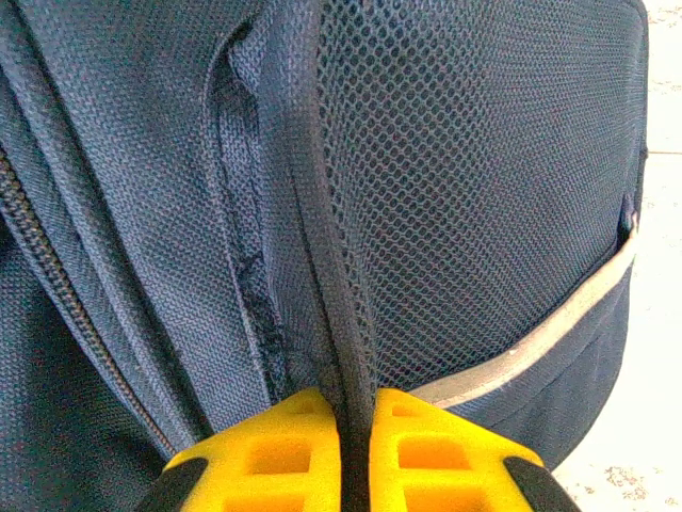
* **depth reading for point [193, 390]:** 0.106 m
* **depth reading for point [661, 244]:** 0.604 m
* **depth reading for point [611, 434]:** 0.551 m
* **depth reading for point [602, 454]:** 0.548 m
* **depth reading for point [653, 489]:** 0.511 m
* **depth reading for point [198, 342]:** 0.101 m
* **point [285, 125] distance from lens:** 0.071 m
